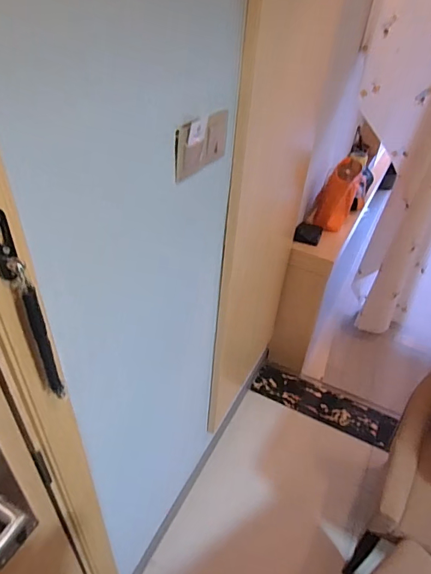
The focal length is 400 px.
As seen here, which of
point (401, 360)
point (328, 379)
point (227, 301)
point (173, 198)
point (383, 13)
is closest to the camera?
point (173, 198)

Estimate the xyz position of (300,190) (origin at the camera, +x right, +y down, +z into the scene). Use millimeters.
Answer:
(282, -320, 1315)

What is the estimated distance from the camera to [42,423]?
21.36 inches

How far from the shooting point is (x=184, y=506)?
1306mm

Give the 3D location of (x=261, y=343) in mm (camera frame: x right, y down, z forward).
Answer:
(185, 232, 1617)

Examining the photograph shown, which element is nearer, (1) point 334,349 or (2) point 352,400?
(2) point 352,400

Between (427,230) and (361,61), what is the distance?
72.2cm

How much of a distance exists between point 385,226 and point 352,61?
0.662 m

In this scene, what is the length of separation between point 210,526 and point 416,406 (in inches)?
29.16

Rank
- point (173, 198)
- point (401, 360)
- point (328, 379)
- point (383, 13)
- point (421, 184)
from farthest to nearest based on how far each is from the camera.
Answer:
point (401, 360), point (328, 379), point (421, 184), point (383, 13), point (173, 198)

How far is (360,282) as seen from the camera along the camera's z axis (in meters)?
1.885

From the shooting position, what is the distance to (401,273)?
174.1cm

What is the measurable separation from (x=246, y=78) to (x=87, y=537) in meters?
0.922

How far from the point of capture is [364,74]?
4.882 feet

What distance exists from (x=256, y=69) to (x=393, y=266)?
1.280m

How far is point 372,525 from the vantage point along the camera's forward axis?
1.032m

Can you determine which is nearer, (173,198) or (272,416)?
(173,198)

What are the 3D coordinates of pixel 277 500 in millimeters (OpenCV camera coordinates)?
(210, 719, 1338)

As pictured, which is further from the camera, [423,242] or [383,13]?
[423,242]

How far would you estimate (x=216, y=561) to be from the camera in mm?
1190

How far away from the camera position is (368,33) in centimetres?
141.6

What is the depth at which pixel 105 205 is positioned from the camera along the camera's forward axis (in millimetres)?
784

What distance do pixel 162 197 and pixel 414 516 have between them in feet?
3.289
